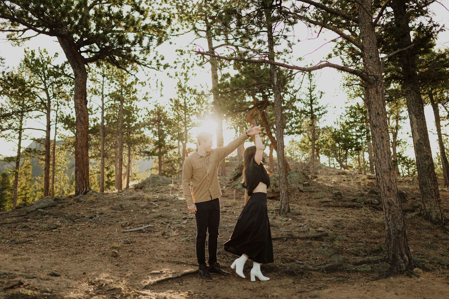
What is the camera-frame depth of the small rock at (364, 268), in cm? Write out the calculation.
Opposite edges: (355, 268), (371, 268)
Actual size parallel to the image plane ~ 27.4 cm
Size in pixels = 371 - 355 = 16 px
Focal length ~ 290 px
Depth = focal length * actual size / size in pixels = 290 * 27.4 / 16 = 496.6 cm
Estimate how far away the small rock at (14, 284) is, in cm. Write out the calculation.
Opposite edges: (3, 286), (23, 283)
Actual size parallel to the image plane ~ 24.8 cm
Size in pixels = sqrt((23 - 3)**2 + (286 - 283)**2) = 20 px
Depth = focal length * actual size / size in pixels = 290 * 24.8 / 20 = 359.6 cm
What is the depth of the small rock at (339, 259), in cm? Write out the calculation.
Opposite edges: (330, 257), (348, 260)
Actual size parallel to the image plane ~ 32.8 cm
Size in pixels = sqrt((348 - 330)**2 + (260 - 257)**2) = 18 px
Depth = focal length * actual size / size in pixels = 290 * 32.8 / 18 = 528.4 cm
